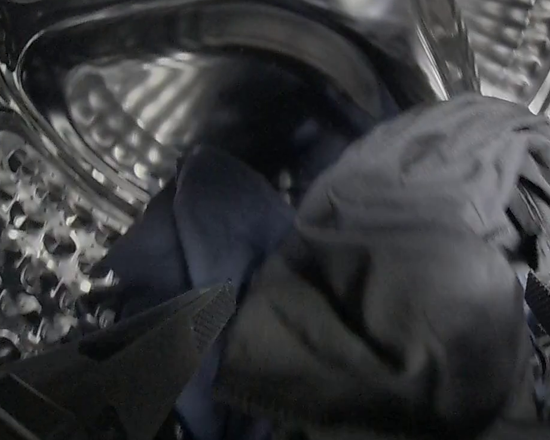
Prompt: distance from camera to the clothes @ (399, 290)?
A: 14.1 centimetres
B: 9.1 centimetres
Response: B

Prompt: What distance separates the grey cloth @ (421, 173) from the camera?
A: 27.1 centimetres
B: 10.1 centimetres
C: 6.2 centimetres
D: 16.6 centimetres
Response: B

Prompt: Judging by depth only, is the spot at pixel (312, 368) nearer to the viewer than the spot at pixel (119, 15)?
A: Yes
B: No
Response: A

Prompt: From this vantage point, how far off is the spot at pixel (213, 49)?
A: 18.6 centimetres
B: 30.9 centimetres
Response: A

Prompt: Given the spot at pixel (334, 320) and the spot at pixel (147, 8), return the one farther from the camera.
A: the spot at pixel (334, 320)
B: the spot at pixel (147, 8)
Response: B

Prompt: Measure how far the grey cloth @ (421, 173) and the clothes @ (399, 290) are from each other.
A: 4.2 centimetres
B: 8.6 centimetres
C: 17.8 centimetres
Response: A

